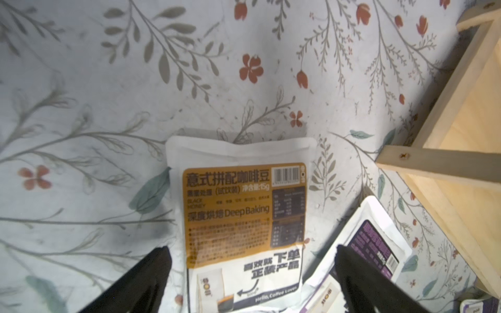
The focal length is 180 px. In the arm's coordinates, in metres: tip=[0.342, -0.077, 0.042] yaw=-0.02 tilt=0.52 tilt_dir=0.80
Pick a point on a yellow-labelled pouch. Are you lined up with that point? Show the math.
Yellow-labelled pouch: pixel (244, 206)
Where the gripper would land: (241, 241)
Offset right in the image ≈ 0.002 m
Offset up in the image ≈ 0.021 m
Image right, in the arm's axes = (cos(yaw), sin(yaw)) = (cos(-0.02), sin(-0.02)) = (1.000, -0.020)
Image up, in the arm's axes = (-sin(yaw), cos(yaw)) = (0.020, 1.000)
Move = offset right · image right + offset up · image up = 0.002 · (1.000, -0.020) + 0.021 · (0.020, 1.000) = (0.002, 0.021) m
Target = tip + move = (0.342, -0.077) + (0.002, 0.021) = (0.344, -0.056) m
Length of the move = √(0.002² + 0.021²) = 0.021 m
Lined up (within 0.02 m)? 0.021 ≥ 0.02, so no
